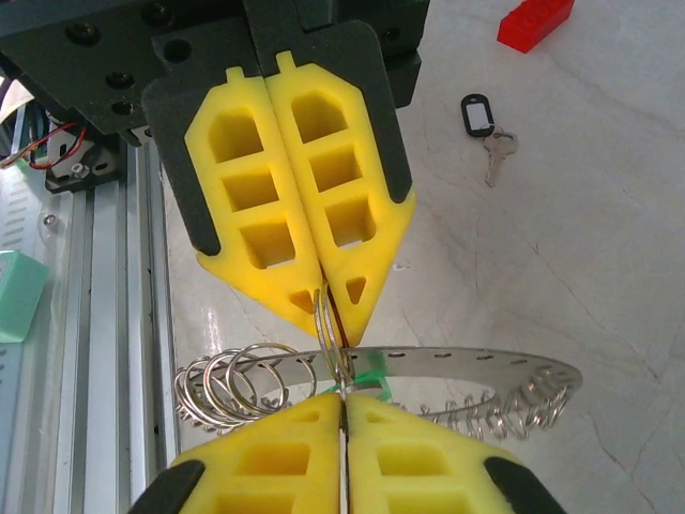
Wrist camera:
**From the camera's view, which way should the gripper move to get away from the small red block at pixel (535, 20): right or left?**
left

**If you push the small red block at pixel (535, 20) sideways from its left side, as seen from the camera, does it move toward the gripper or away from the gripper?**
away from the gripper

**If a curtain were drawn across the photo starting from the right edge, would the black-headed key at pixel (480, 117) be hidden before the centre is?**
yes

